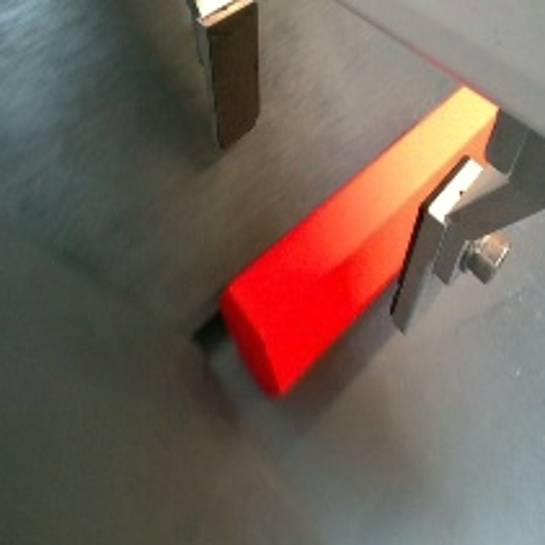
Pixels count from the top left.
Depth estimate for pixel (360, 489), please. 148 millimetres.
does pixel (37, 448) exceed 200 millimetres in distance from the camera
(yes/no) No.
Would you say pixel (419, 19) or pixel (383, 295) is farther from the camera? Pixel (383, 295).
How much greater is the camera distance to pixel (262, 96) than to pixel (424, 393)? 25 millimetres.
